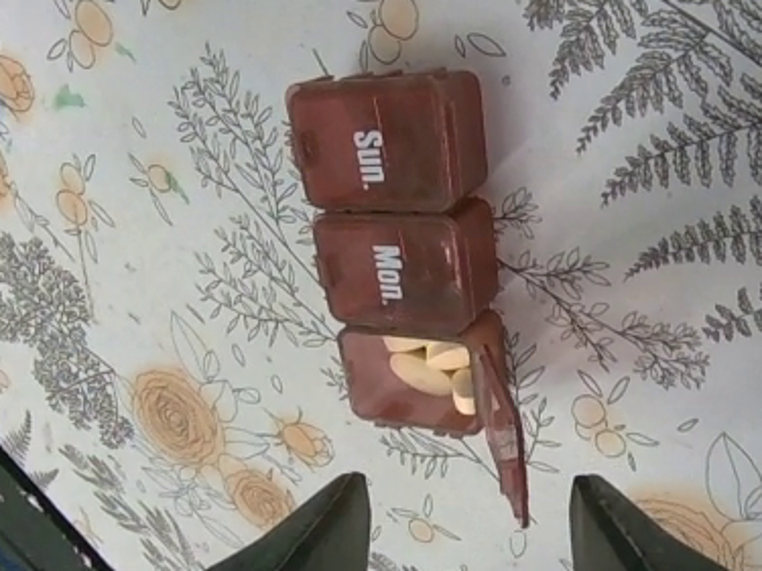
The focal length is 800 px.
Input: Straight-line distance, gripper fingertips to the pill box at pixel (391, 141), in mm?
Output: Around 77 mm
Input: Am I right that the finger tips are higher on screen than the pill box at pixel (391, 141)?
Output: No
